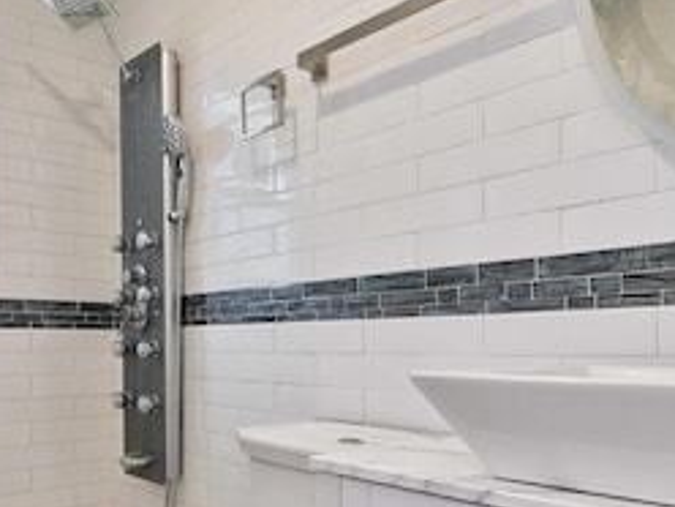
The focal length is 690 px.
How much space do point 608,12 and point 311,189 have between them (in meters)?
0.76

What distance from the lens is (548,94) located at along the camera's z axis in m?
1.33

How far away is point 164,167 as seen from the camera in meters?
2.17

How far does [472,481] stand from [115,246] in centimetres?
173

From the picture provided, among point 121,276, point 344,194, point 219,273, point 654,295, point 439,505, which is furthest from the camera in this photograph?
point 121,276

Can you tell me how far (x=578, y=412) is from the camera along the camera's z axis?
0.75 meters

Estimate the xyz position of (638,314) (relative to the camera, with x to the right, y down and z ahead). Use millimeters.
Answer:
(483, 109, 1178)

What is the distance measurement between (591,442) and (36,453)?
6.62 ft

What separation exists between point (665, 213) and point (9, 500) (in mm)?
2072

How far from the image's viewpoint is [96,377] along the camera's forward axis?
2.41 m

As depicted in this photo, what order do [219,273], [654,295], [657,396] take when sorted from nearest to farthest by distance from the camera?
[657,396], [654,295], [219,273]

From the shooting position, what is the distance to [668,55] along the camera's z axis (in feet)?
3.92

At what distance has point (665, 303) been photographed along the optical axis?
1.15m

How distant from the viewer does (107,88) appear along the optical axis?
255 centimetres

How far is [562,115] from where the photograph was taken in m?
1.31

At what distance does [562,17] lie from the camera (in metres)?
1.33

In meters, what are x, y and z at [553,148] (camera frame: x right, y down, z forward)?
(0.38, -0.18, 1.32)

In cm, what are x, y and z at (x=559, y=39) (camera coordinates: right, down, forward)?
(38, -37, 133)

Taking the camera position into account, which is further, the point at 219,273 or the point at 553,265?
the point at 219,273

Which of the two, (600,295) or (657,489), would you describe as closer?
(657,489)

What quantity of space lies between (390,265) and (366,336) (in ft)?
0.57

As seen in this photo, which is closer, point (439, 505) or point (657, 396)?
point (657, 396)

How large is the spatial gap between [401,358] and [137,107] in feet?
4.58
